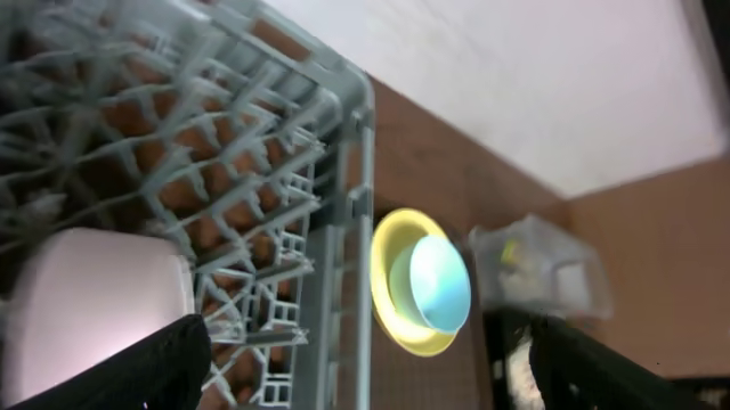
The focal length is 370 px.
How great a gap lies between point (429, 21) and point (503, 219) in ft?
1.384

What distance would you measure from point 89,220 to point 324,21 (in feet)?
1.181

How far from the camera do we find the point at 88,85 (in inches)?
11.01

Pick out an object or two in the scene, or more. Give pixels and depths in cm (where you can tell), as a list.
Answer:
- white bowl (92, 302)
- grey plastic lattice dish rack (355, 148): 37.8 cm

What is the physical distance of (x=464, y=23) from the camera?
0.491 meters

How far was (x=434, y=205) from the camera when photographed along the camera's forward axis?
1.935 ft

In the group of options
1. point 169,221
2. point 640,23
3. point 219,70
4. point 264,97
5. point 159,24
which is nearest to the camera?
point 169,221

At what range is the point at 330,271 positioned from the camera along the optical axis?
1.109 feet

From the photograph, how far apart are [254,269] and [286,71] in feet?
0.675

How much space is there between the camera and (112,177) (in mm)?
276

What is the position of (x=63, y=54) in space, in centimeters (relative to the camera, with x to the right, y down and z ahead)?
(-22.8, -11.4, 27.4)

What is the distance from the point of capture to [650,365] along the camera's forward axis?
2.782 ft

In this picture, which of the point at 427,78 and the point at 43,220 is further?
the point at 427,78

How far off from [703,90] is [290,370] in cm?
80.7

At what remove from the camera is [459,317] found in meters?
0.471

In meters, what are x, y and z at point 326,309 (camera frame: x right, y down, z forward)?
(-0.036, 0.091, 0.324)

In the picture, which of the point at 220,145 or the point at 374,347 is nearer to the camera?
the point at 220,145

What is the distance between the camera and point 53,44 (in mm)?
274
